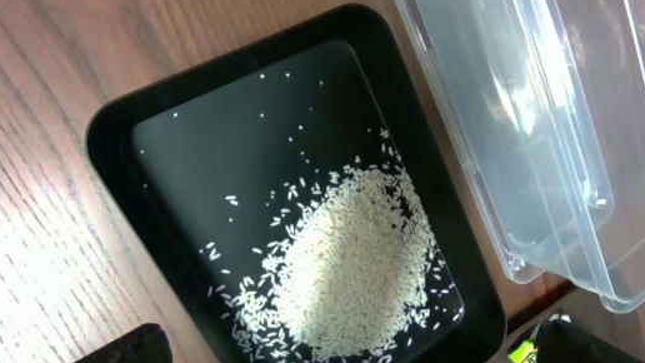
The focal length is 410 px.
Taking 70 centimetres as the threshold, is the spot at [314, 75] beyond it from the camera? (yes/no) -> no
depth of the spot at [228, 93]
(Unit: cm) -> 26.5
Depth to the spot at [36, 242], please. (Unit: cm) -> 23.9
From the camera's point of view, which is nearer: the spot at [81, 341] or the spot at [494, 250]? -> spot at [81, 341]
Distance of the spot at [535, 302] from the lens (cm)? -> 35.5
